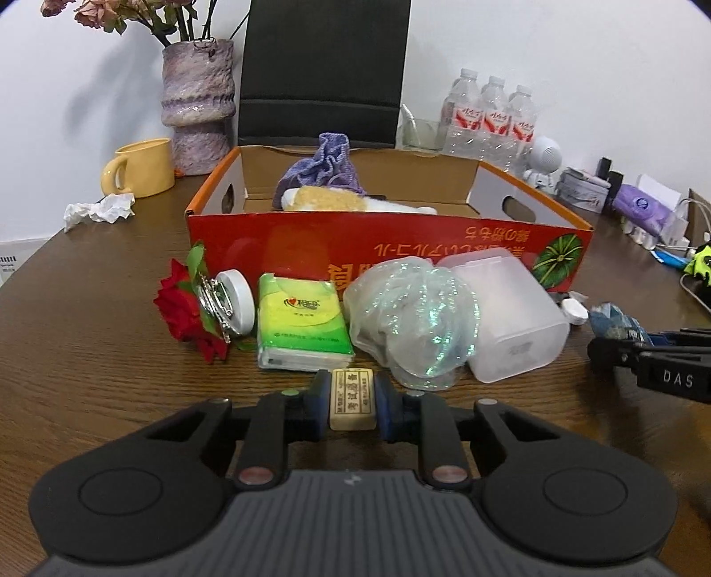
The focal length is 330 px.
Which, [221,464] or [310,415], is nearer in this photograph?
[221,464]

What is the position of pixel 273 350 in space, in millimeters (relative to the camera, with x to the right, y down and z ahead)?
(-40, 27, 161)

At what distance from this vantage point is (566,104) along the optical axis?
0.543m

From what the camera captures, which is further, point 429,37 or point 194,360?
point 429,37

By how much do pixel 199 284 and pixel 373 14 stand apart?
1.591ft

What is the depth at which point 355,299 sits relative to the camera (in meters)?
0.173

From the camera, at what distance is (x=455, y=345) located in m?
0.158

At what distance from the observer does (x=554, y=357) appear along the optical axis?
183 millimetres

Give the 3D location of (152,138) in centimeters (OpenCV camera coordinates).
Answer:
(-41.7, -33.0, 53.8)

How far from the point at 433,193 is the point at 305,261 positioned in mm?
294

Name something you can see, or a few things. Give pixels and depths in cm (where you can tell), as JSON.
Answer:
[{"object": "green tissue pack", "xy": [302, 324], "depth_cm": 17.6}, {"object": "crumpled tissue", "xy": [100, 209], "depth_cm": 33.2}, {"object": "purple pouch", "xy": [322, 168], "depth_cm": 25.8}, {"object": "vase", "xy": [197, 107], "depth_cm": 42.2}, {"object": "white round jar", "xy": [236, 297], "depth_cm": 17.7}, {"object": "open red cardboard box", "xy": [399, 249]}]

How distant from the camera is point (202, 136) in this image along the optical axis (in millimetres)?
466

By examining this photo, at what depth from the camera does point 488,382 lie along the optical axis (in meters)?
0.183

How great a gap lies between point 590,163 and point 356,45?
0.635 m

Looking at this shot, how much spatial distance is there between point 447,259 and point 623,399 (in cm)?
17.1

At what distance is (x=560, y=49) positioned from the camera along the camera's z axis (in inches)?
18.27

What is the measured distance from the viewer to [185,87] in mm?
395

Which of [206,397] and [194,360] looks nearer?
[206,397]
